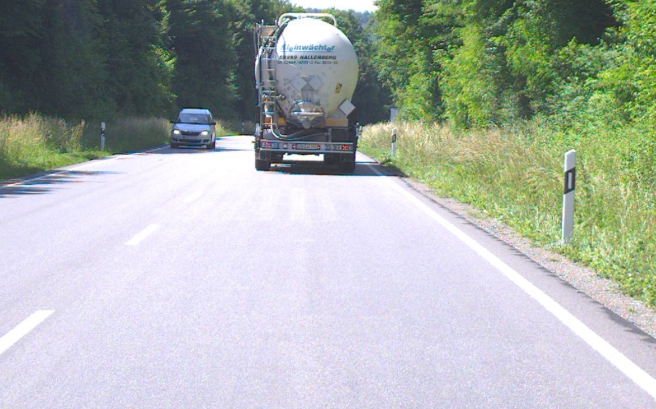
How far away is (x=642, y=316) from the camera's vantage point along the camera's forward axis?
54.1 ft

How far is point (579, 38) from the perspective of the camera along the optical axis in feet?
192

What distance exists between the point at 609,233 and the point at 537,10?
118 ft

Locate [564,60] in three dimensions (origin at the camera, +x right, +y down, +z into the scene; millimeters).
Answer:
(6488, -3913, 60223)

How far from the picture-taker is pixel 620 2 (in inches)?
2212

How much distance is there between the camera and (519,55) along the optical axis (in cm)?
6824

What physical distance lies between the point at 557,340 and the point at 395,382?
242 cm

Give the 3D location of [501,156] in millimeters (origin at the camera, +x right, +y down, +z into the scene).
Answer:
(3179, -863, 40413)

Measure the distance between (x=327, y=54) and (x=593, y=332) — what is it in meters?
37.6

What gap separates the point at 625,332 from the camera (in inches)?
587

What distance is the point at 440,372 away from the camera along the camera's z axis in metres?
12.6

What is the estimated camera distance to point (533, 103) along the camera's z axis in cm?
7094

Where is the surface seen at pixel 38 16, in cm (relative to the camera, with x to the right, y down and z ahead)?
(-1040, -673, 7899)

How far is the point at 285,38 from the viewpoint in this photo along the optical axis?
52.5m

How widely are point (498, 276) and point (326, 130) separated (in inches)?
1304

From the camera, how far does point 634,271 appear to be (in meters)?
20.5

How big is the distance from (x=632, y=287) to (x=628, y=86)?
84.8 ft
